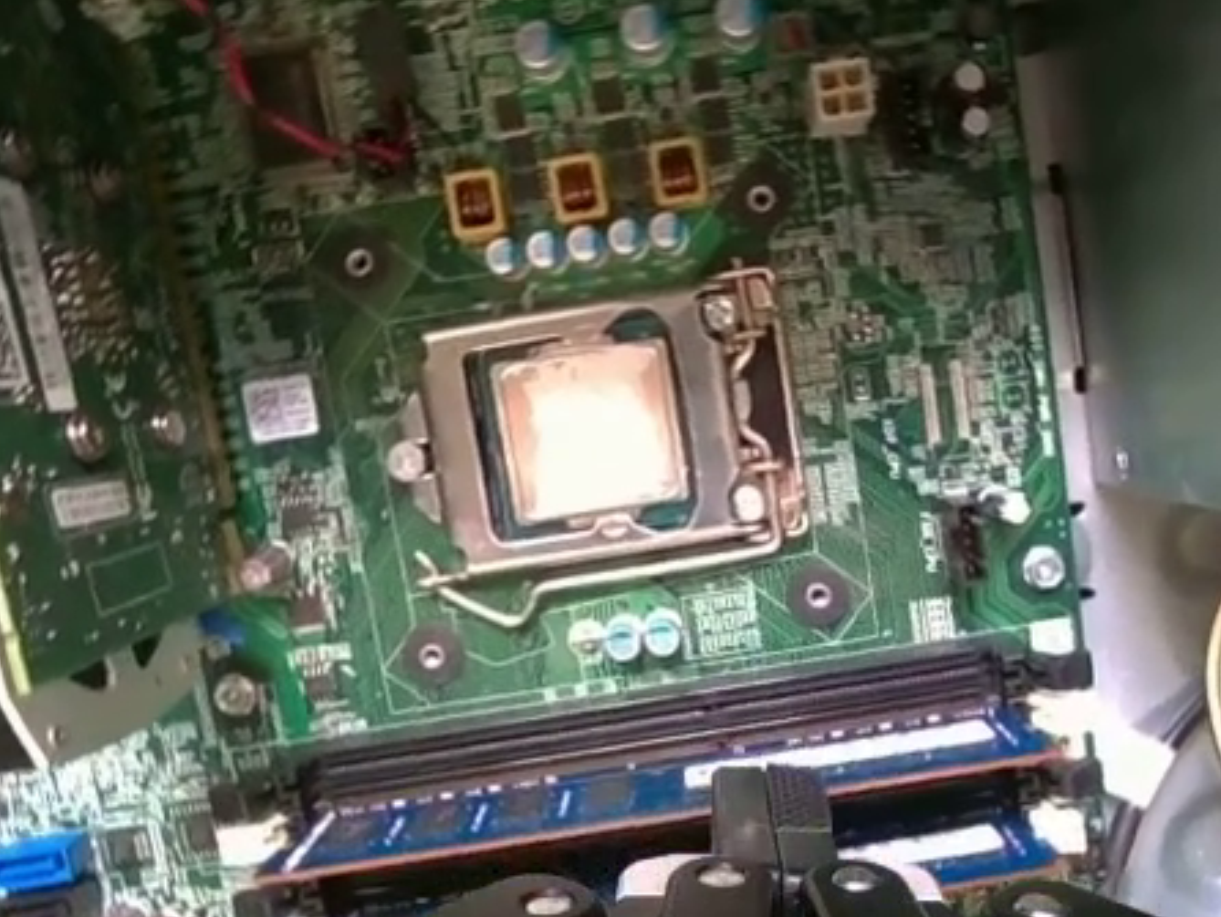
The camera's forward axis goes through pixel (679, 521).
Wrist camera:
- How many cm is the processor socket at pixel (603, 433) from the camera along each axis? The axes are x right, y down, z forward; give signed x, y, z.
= -1.4, -1.6, 19.8
